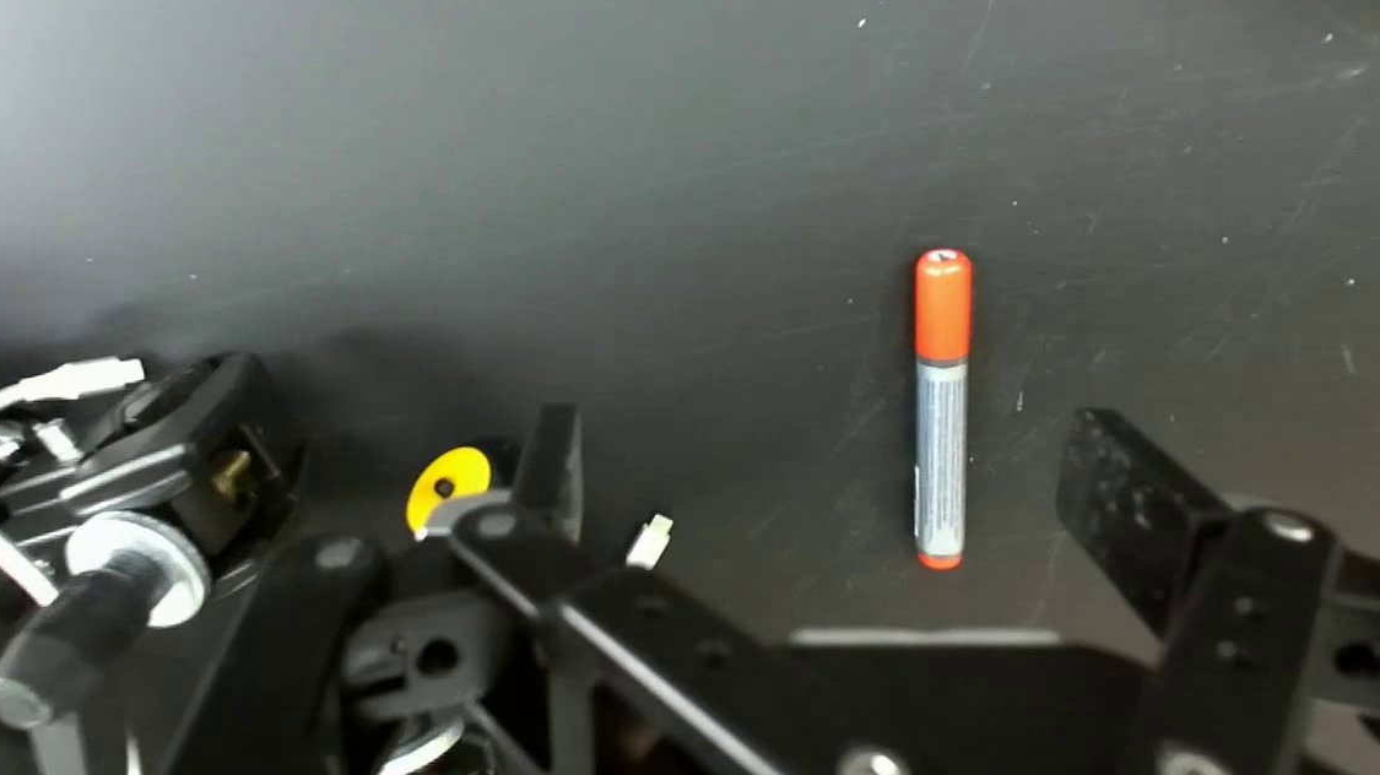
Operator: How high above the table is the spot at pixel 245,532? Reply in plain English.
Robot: It's 85 millimetres up.
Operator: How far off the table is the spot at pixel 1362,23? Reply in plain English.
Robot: It's 0 millimetres up.
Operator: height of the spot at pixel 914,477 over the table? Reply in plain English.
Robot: It's 0 millimetres up.
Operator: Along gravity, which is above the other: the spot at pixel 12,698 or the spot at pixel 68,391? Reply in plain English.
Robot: It's the spot at pixel 12,698.
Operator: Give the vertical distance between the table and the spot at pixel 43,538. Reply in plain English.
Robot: It's 92 millimetres up.
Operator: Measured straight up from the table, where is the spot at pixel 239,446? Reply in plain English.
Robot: It's 63 millimetres up.
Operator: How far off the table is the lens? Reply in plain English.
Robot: The camera is at 300 millimetres.
